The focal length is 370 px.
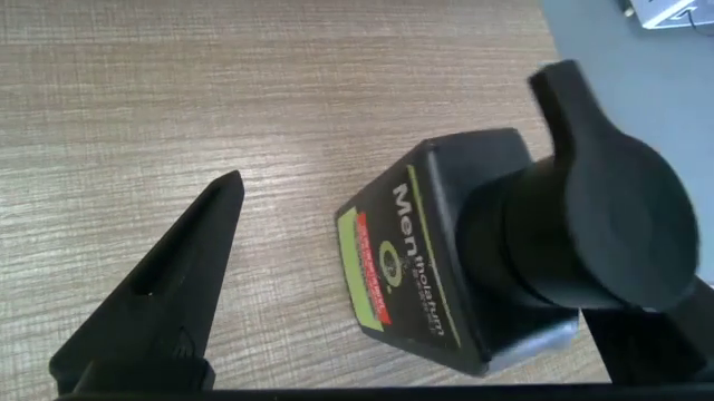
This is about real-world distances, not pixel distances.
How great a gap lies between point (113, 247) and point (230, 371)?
0.238 ft

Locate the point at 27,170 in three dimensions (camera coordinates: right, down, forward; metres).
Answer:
(-0.136, -0.012, 0.149)

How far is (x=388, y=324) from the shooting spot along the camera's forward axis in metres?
0.139

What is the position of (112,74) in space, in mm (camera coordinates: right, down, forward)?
(-114, -59, 169)

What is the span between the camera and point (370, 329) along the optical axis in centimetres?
15.9

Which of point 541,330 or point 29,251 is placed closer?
point 541,330

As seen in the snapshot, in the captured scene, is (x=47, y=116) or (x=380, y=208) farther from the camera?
(x=47, y=116)

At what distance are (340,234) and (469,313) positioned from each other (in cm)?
8.9

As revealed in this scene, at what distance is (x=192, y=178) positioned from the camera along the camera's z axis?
0.170m

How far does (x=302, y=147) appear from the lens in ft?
0.628

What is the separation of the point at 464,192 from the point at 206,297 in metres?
0.073

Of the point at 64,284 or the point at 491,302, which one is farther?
the point at 64,284

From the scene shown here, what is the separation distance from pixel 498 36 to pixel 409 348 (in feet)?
0.732

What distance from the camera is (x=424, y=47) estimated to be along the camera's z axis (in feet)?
0.764

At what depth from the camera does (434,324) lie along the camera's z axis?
4.27 inches

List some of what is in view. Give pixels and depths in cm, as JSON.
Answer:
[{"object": "black bottle", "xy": [447, 256], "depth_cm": 9.7}]

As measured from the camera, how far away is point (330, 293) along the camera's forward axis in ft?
0.582

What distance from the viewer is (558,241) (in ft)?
0.214
